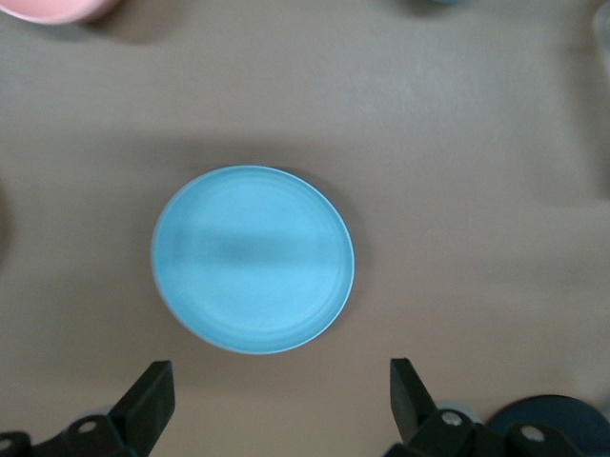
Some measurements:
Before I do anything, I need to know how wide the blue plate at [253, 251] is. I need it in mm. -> 207mm.
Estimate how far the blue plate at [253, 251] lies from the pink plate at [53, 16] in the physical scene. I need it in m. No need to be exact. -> 0.26m.
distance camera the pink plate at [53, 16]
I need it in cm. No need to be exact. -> 30cm.
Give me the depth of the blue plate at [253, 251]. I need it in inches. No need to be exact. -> 15in.
